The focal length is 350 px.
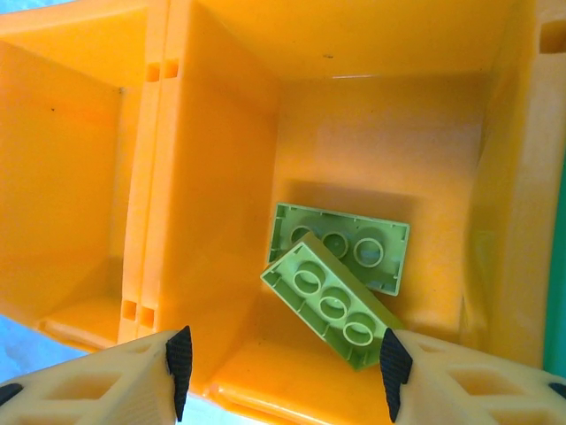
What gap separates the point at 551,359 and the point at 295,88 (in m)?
0.15

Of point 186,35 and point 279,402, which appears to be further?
point 279,402

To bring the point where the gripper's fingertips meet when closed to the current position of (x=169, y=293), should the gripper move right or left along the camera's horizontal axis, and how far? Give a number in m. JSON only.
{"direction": "left", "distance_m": 0.042}

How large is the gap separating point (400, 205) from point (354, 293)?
4.8 cm

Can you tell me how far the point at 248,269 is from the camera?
0.17 m

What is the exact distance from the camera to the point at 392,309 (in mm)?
161

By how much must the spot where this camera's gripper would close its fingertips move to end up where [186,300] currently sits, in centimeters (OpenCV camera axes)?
(-3.8, -0.3, 3.9)

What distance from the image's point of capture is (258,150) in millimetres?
170

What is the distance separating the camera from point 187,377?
9.2 cm

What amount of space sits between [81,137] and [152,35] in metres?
0.11

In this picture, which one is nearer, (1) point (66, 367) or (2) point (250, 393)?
(1) point (66, 367)

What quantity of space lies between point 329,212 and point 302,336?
0.07m

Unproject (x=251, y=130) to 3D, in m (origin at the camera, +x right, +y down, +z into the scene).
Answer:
(-0.015, -0.040, 0.162)

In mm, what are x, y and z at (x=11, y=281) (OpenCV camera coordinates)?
(-143, 34, 182)

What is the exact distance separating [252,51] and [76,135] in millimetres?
122

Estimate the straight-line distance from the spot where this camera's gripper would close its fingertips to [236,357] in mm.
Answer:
83

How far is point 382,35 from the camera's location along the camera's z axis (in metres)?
0.13

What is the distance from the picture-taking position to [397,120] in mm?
162

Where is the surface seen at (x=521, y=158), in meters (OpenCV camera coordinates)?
(0.057, -0.014, 0.083)

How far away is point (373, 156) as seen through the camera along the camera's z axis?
0.545 feet

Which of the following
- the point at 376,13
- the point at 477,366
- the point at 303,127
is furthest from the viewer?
the point at 303,127

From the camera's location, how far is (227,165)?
147mm

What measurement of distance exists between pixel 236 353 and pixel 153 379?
0.340ft

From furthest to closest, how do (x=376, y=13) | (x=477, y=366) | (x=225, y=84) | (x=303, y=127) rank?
(x=303, y=127) > (x=225, y=84) > (x=376, y=13) > (x=477, y=366)

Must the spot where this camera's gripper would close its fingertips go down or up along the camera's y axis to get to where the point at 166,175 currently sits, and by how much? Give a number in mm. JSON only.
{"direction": "up", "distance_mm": 49}

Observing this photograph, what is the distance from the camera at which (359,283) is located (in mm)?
150

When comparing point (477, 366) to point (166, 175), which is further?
point (166, 175)
